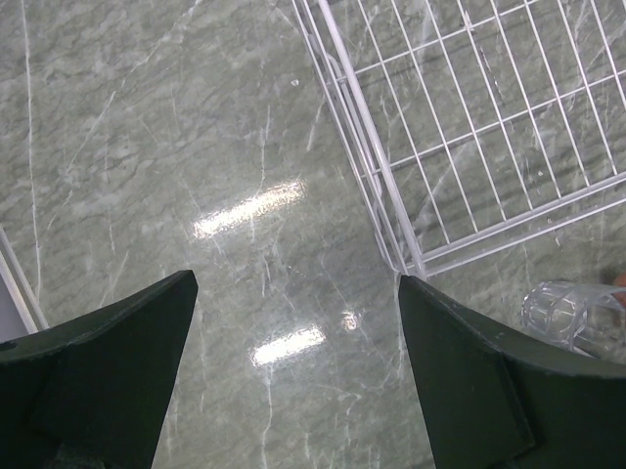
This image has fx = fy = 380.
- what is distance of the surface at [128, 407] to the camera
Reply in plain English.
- The depth of the surface at [128, 407] is 9.7 centimetres.
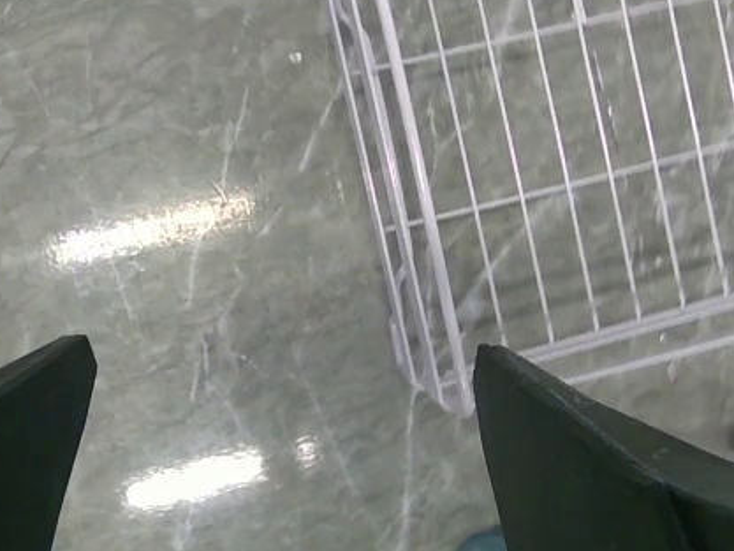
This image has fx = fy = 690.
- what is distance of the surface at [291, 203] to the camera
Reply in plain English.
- The depth of the surface at [291, 203] is 40.6 centimetres.
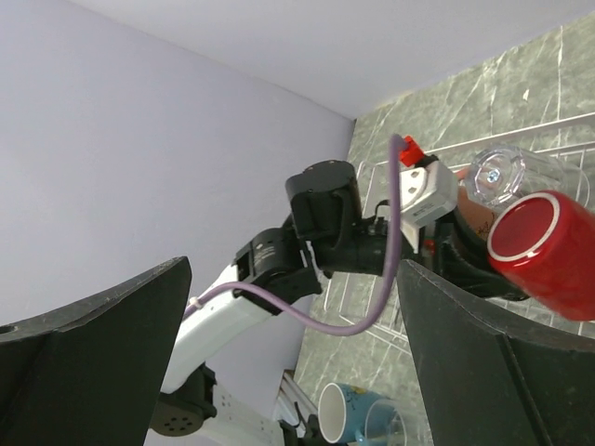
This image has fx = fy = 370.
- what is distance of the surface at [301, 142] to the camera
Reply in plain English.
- The depth of the surface at [301, 142] is 98.1 centimetres.
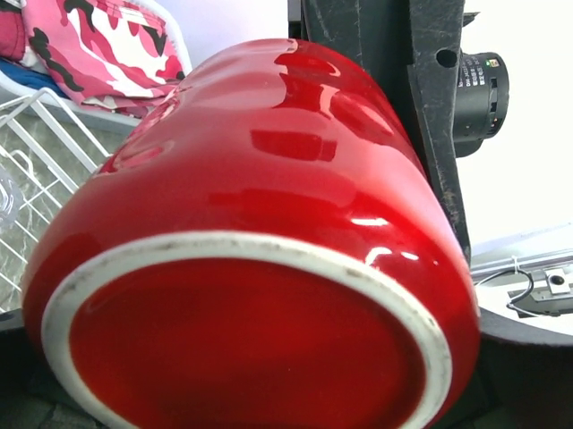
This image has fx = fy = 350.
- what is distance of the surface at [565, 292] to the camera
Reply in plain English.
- The depth of the surface at [565, 292] is 79.1 centimetres.
